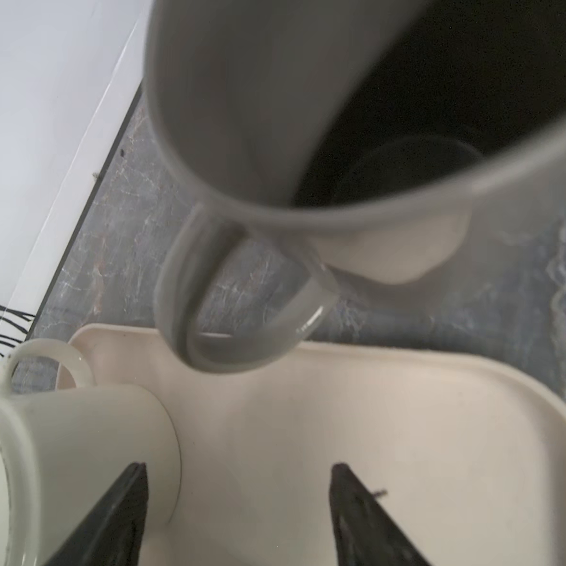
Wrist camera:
In the camera view, which horizontal direction from the gripper is the beige tray at 450,433 in?
right
Someone wants to drag the mug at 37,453 to the beige tray at 450,433. Do they drag it right or left in the picture?
right
